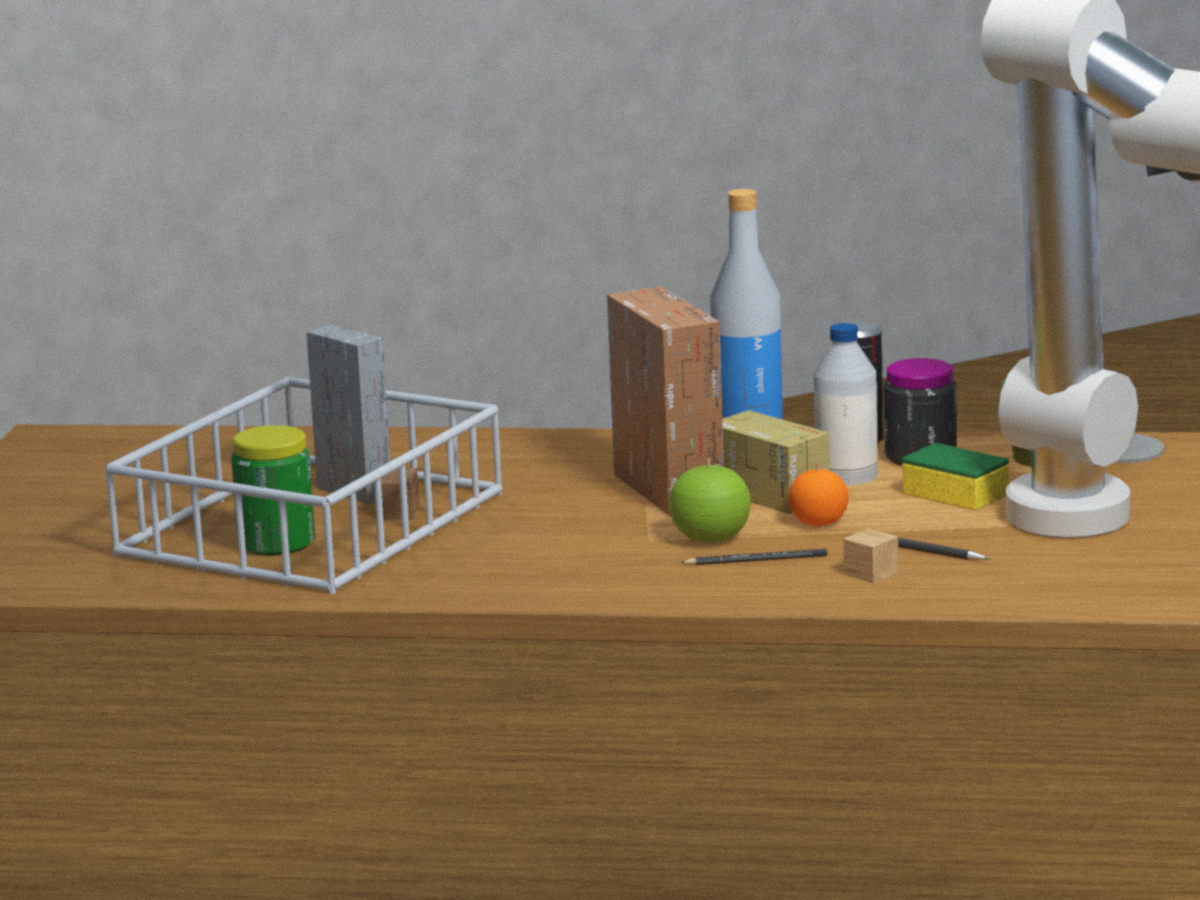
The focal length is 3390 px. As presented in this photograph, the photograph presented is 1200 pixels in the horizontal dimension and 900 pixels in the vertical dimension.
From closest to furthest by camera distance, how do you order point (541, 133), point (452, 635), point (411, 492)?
1. point (452, 635)
2. point (411, 492)
3. point (541, 133)

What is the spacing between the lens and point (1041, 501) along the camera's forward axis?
346.7cm

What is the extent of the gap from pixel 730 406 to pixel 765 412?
0.039 metres

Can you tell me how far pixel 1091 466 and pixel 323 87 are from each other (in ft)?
10.281

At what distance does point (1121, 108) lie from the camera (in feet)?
10.812

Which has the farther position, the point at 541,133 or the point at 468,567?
the point at 541,133

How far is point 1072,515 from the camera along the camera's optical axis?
344.8 centimetres

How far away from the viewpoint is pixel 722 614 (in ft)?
10.819

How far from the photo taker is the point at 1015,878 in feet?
15.870

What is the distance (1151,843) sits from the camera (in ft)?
16.172

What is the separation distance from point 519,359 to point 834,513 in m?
3.233

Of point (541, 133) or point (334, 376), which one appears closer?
point (334, 376)

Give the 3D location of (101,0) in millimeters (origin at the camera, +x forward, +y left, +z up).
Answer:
(6095, 895, 807)

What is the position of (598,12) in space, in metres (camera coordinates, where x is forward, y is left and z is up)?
(6.581, 0.003, 0.848)

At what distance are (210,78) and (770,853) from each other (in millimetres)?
2049

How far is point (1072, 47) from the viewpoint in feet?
10.737

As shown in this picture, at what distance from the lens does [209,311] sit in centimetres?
635.7
